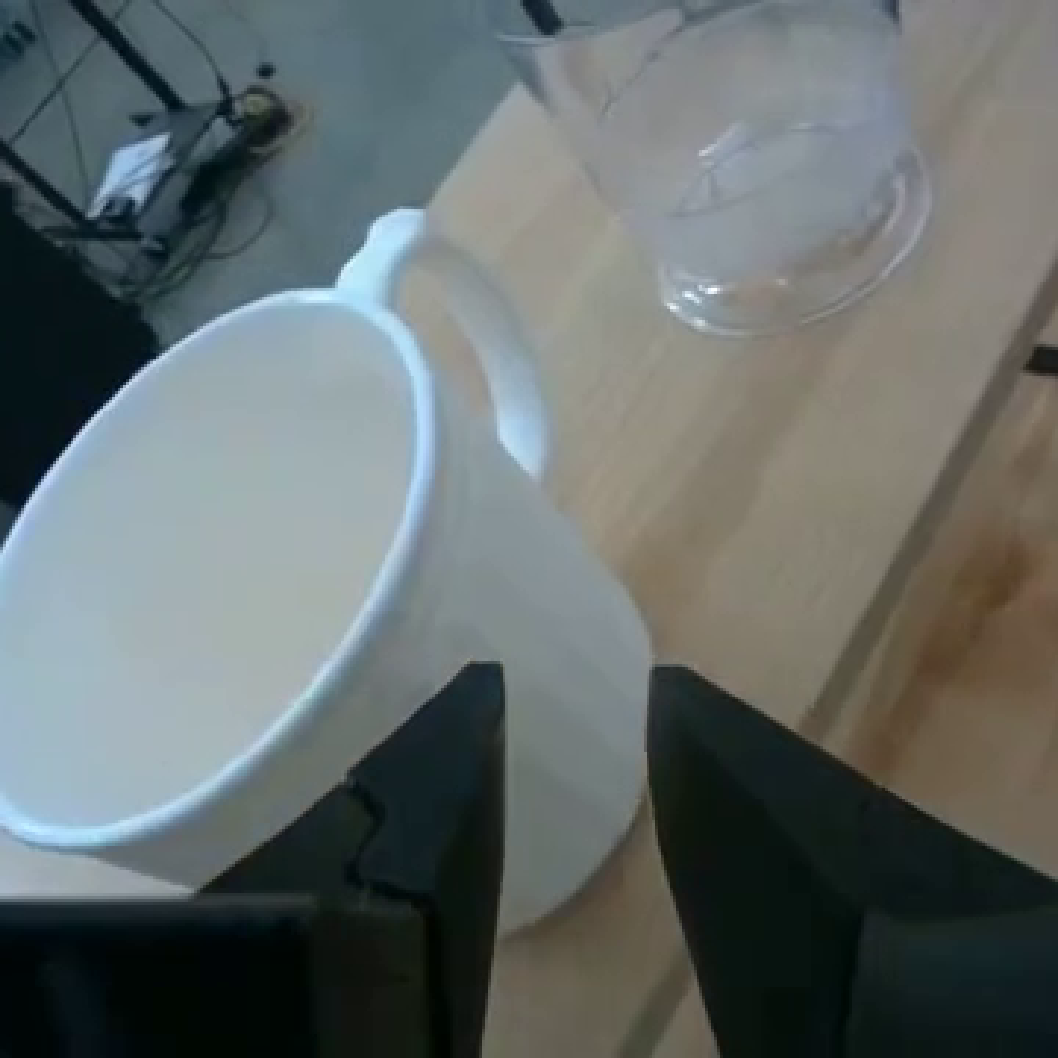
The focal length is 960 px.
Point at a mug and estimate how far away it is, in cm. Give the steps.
Position in the image: (289, 545)
Edge pixels: (24, 510), (627, 593)
Size in the image = sqrt((627 - 24)^2 + (593 - 510)^2) = 609 px
Physical size: about 10.4 cm
Distance = focal length * physical size / size in the image = 960 * 10.4 / 609 = 16.4 cm
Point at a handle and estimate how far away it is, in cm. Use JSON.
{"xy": [401, 245], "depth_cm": 15.9}
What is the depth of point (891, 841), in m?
0.065
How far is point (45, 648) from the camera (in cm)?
15.2
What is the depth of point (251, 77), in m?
2.846
